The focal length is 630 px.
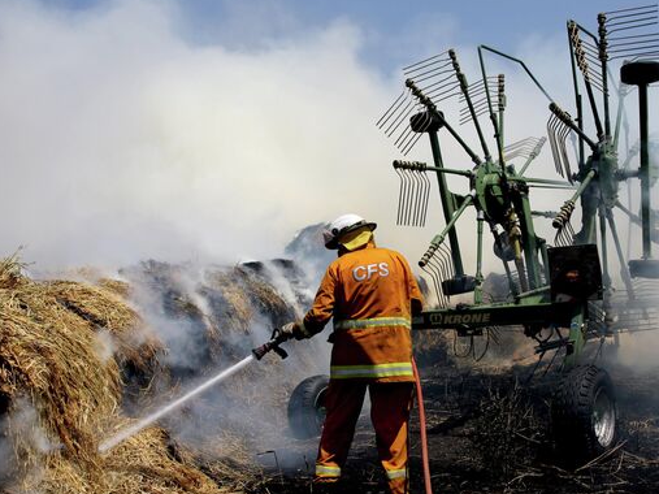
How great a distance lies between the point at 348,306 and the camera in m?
4.81

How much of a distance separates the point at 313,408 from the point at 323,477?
2691mm

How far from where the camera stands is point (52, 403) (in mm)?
4491

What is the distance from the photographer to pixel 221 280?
10377 millimetres

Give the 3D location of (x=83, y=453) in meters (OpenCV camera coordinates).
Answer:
(-1.76, 1.48, 4.58)

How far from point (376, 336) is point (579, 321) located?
2.96 m

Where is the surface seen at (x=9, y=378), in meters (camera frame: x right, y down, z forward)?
(-2.15, 0.89, 4.34)

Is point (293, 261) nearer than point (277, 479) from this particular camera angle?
No

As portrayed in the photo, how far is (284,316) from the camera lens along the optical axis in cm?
1119

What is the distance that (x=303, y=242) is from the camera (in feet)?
56.8

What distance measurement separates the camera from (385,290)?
15.7 ft

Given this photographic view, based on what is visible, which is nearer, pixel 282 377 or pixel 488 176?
pixel 488 176

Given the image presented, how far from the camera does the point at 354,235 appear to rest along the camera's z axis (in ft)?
17.0

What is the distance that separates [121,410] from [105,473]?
3.94 ft

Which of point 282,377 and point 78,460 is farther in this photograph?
point 282,377

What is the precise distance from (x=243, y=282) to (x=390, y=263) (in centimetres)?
626

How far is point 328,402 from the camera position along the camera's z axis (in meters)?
4.84

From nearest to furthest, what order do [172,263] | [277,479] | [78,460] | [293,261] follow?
1. [78,460]
2. [277,479]
3. [172,263]
4. [293,261]

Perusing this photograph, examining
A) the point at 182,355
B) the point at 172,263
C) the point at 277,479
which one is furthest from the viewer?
the point at 172,263

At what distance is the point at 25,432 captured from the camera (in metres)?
4.31

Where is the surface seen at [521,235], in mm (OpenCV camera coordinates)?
(2557, -145, 8175)

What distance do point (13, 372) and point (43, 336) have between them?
38 centimetres

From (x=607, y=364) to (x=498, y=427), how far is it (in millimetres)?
6914
